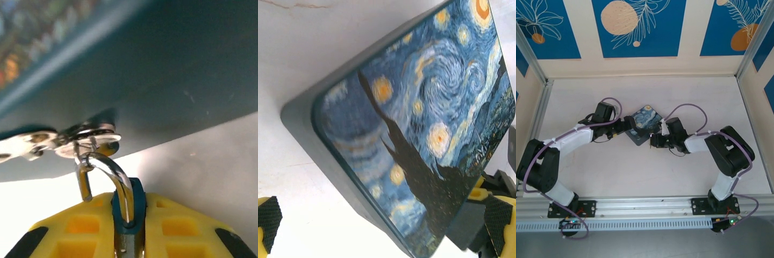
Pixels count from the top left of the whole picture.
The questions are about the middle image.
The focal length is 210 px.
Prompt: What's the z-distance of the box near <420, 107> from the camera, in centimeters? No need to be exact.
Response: Estimated at 13 centimeters.

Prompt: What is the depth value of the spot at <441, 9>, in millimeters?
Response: It's roughly 136 millimeters from the lens.

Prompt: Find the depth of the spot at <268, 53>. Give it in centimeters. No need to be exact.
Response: 14 centimeters from the camera.

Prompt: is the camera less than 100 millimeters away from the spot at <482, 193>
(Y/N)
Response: N

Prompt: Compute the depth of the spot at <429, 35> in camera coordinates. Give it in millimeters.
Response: Looks like 129 millimeters.

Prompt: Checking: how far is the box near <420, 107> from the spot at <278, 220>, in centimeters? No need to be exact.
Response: Just about 9 centimeters.

